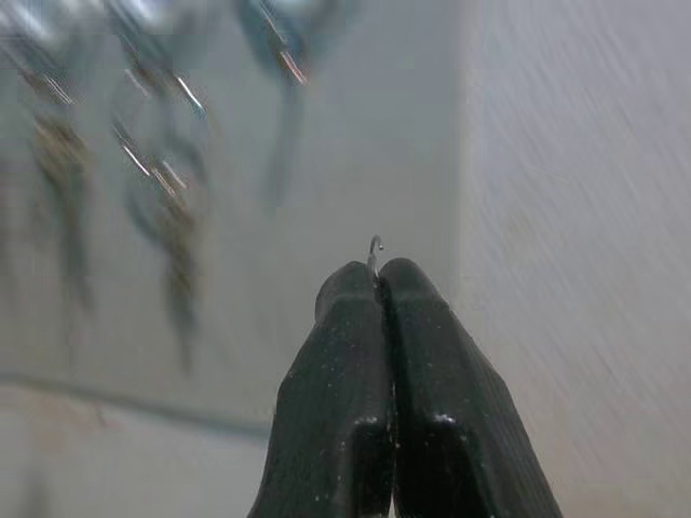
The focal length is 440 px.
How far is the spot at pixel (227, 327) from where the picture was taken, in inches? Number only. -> 7
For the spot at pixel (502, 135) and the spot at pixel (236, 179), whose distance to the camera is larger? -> spot at pixel (236, 179)
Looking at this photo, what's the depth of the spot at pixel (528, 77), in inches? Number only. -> 5
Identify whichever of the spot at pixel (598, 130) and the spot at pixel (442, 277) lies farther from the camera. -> spot at pixel (442, 277)
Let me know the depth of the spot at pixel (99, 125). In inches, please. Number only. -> 7
